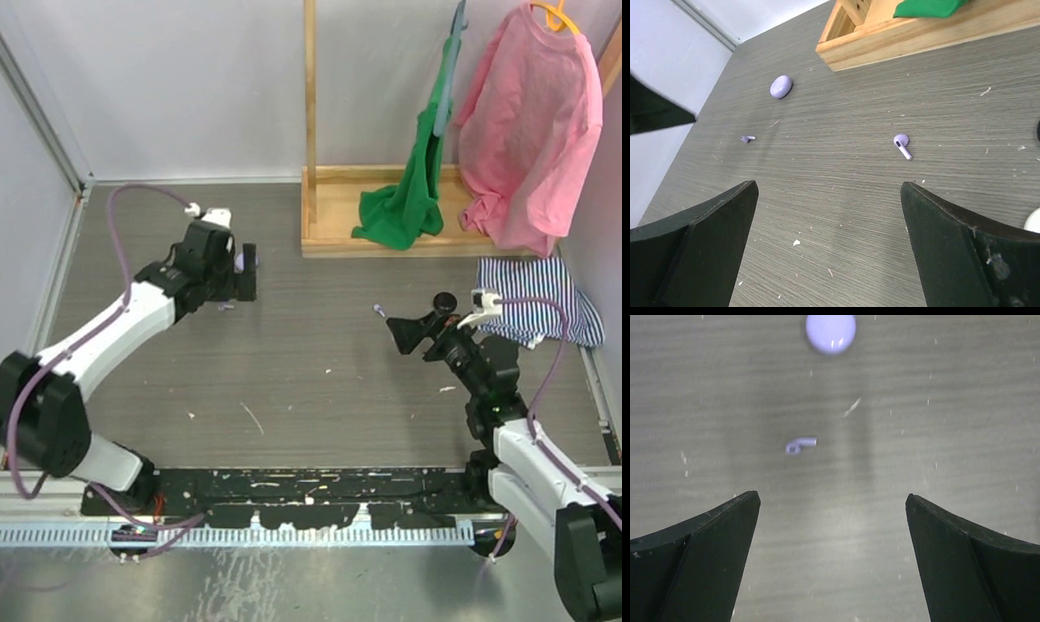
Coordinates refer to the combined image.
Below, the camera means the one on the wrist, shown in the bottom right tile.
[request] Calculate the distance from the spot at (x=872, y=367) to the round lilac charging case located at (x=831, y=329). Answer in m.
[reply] Approximately 0.057 meters.
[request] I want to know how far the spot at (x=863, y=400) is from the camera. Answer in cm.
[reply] That's 26.6 centimeters.
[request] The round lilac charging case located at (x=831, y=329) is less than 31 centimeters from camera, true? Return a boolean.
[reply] true
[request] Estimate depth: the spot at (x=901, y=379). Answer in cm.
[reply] Roughly 26.6 centimeters from the viewpoint.
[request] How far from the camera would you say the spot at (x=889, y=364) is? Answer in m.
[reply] Roughly 0.264 meters from the viewpoint.
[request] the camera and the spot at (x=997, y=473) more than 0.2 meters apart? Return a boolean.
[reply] true
